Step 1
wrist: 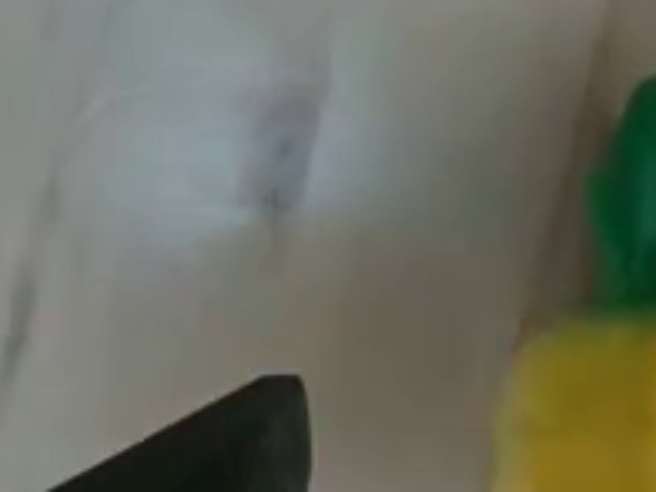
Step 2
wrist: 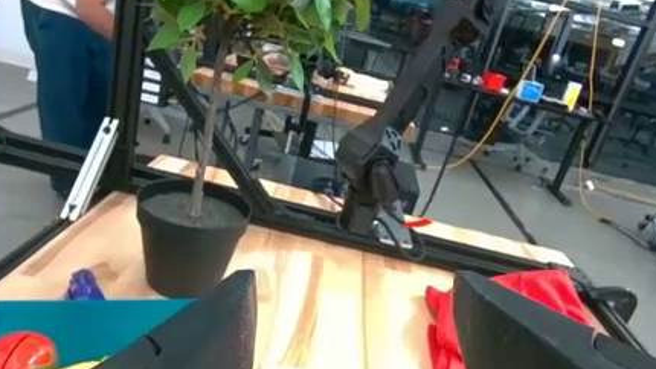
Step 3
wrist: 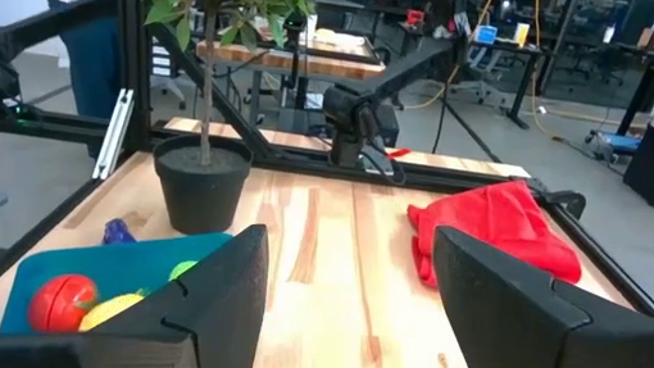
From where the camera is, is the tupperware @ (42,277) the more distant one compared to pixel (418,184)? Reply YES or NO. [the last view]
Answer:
NO
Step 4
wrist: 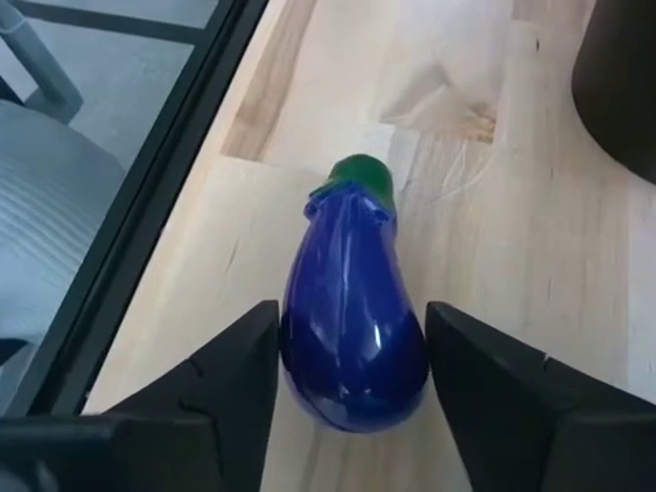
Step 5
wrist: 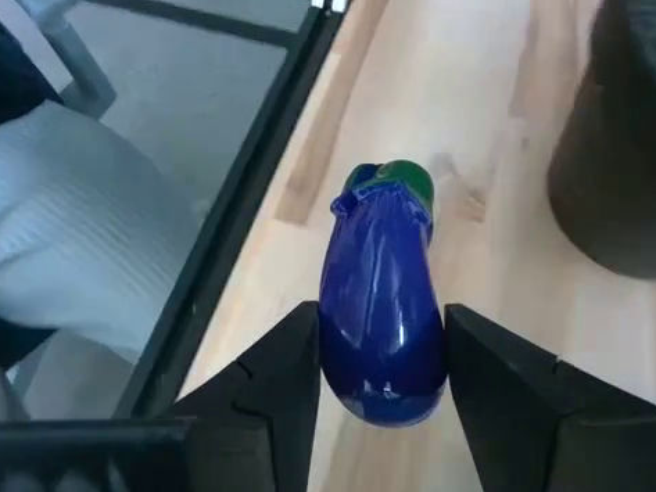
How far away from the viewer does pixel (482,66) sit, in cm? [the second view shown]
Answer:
438.3 cm
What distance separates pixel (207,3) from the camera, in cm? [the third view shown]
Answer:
39.8 cm
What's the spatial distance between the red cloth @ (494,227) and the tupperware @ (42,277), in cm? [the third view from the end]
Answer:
54.1 cm
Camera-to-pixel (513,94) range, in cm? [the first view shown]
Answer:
14.3 cm
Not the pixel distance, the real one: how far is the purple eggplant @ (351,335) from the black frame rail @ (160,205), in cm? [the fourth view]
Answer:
8.5 cm
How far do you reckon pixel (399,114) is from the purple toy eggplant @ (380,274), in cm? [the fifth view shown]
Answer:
14.3 cm
